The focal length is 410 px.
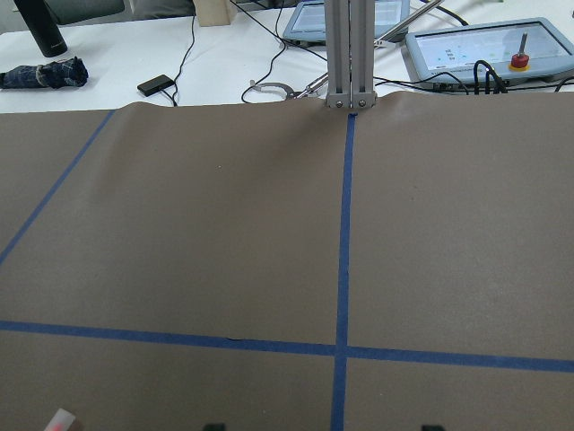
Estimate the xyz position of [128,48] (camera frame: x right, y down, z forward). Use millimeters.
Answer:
(-467, -486, 1218)

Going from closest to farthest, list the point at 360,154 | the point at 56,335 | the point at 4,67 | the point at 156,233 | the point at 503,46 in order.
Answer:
1. the point at 56,335
2. the point at 156,233
3. the point at 360,154
4. the point at 503,46
5. the point at 4,67

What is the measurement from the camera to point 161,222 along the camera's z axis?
0.518 metres

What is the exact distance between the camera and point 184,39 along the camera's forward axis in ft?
3.986

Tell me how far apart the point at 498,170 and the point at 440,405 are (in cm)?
29.9

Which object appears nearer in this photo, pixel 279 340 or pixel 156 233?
pixel 279 340

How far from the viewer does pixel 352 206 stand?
489mm

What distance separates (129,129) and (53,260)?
27.2cm

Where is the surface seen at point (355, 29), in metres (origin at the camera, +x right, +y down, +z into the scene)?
(0.087, -0.236, 0.528)

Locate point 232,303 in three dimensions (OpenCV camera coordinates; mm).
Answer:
(-55, 90, 419)

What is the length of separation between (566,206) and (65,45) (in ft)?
4.537

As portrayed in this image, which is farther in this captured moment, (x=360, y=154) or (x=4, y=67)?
(x=4, y=67)

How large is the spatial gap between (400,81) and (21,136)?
0.725m

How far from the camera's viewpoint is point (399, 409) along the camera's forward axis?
0.326 m

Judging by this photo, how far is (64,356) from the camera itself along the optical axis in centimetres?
40.3

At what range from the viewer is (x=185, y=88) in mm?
1000

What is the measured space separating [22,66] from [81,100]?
0.203m

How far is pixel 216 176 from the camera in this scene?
0.568 m

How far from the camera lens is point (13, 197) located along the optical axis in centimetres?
60.1

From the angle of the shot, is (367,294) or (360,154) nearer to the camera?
(367,294)

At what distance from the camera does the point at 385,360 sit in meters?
0.355

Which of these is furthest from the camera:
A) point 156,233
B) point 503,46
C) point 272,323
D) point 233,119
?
point 503,46

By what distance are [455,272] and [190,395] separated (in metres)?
0.272
